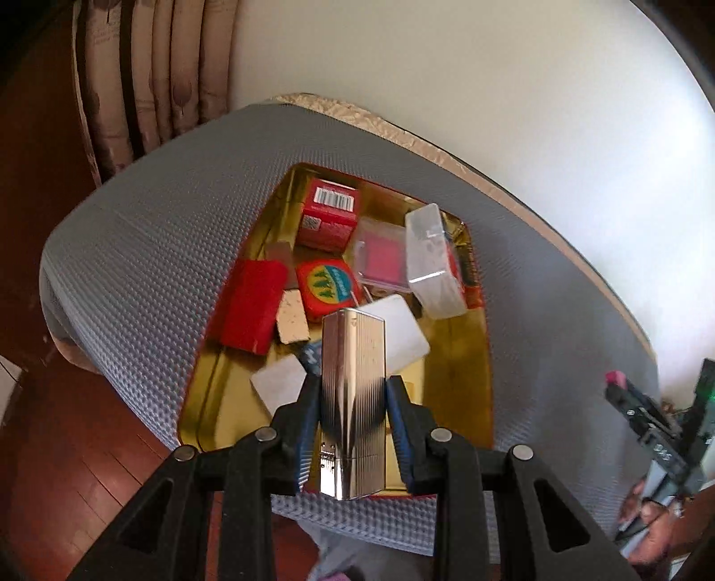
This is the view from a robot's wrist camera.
How far from the open tin at (447, 358) is the blue-and-yellow tree emblem at (329, 286)? Reply in plain English.
Just about 116 mm.
How far from the white wall at (492, 90) is the white barcode label at (334, 199)? Reply in plain English.
Just about 438 mm.
How far from the flat red box at (250, 309) is the point at (561, 247)? Reply in plain English.
Just about 541 mm.
How far from the point at (216, 224) is the ribbed silver metal case at (353, 380)? Reply in plain English.
Just about 214 mm.
